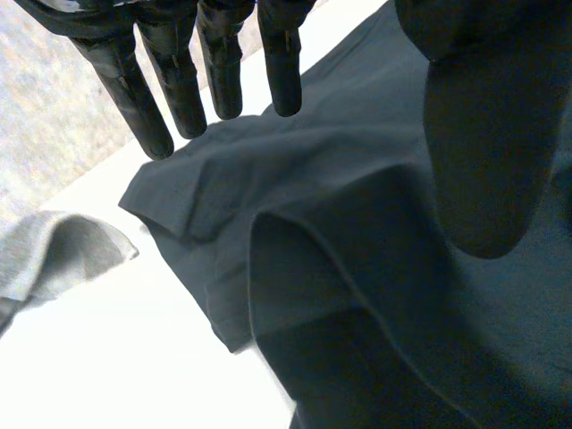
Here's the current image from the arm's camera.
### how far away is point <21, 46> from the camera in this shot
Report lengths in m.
0.549 meters

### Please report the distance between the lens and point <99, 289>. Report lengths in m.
0.334 meters

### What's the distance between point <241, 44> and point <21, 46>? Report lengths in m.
0.362 meters

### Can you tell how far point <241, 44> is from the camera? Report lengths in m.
0.683 meters

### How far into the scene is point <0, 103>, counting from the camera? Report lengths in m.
0.566 meters

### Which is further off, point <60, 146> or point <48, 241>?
Point <60, 146>

